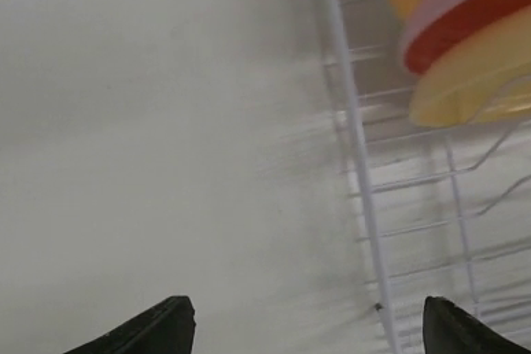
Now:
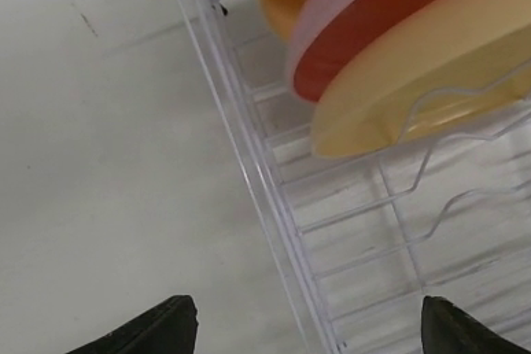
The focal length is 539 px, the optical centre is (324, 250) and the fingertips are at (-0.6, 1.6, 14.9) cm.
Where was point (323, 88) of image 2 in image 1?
[430, 61]
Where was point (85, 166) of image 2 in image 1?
[164, 96]
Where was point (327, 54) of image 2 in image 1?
[442, 31]
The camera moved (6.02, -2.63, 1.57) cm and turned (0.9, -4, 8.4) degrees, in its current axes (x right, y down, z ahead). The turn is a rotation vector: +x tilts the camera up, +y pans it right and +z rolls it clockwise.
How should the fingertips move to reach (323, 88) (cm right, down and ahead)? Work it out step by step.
In image 1: (430, 61)
Lens distortion: small
Without the rotation = (430, 61) rotated by (-0.9, 4, -8.4) degrees = (440, 51)
Parallax in x = 440 - 323 = 117 px
Pixels from centre = 440 - 324 = 116 px
Depth = (focal length * move right - pixels from centre * move ahead) / parallax = (539 * 6.02 - 116 * 1.57) / 117 = (3244.78 - 182.12) / 117 = 3062.66 / 117 = 26.2 cm
Right of the camera = (x - centre x) * depth / focal length = (323 - 324) * 26.2 / 539 = 0.0 cm
Down from the camera = (y - centre y) * depth / focal length = (88 - 250) * 26.2 / 539 = -7.9 cm
Offset = (right, down, depth) - fingertips = (0.0, -7.9, 26.2) - (-0.6, 1.6, 14.9) = (0.6, -9.5, 11.3) cm
Would closing now pinch that exact spot? no
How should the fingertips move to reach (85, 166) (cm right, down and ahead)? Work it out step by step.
In image 1: (164, 96)
Lens distortion: small
Without the rotation = (164, 96) rotated by (-0.9, 4, -8.4) degrees = (185, 130)
Parallax in x = 185 - 85 = 100 px
Pixels from centre = 185 - 324 = -139 px
Depth = (focal length * move right - pixels from centre * move ahead) / parallax = (539 * 6.02 - (-139) * 1.57) / 100 = (3244.78 - (-218.23)) / 100 = 3463.01 / 100 = 34.6 cm
Right of the camera ~ -15.5 cm
Down from the camera ~ -5.4 cm
Offset = (right, down, depth) - fingertips = (-15.5, -5.4, 34.6) - (-0.6, 1.6, 14.9) = (-14.9, -7.0, 19.7) cm
Would closing now pinch that exact spot? no
